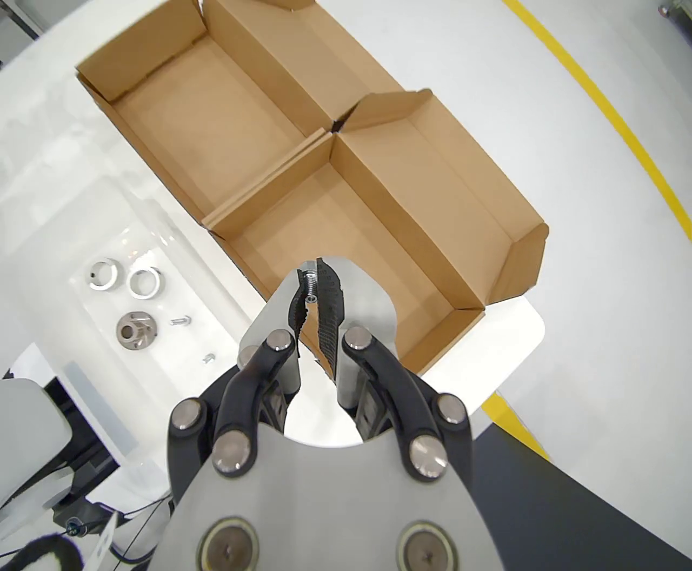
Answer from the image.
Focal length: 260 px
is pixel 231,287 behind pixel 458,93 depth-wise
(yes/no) No
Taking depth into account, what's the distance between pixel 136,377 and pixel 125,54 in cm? The distance is about 48.6 cm.
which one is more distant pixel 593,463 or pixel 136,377 That's pixel 593,463.
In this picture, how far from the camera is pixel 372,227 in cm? Its depth is about 40.6 cm.
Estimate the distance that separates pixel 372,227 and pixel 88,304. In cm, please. About 44.3 cm, straight-line.
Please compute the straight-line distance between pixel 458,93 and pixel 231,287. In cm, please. The distance is about 144.3 cm.
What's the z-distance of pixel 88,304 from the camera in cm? 37.7 cm or so.
